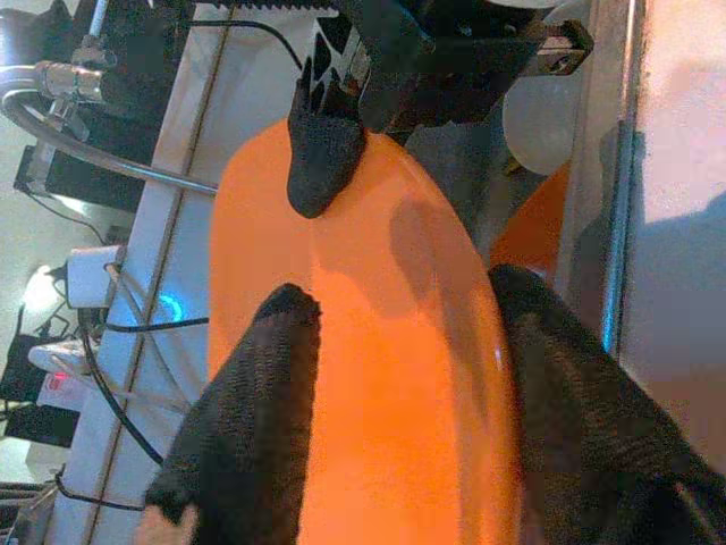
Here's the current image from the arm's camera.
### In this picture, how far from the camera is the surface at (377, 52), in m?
0.105 meters

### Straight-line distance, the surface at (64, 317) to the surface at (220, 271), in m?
0.384 meters

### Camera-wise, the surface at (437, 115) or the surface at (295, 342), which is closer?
The surface at (295, 342)

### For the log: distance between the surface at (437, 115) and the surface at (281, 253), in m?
0.121 meters

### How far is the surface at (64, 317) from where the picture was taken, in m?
0.546 meters

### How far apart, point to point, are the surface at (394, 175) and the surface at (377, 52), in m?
0.037 meters

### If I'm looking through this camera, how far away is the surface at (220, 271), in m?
0.281 meters

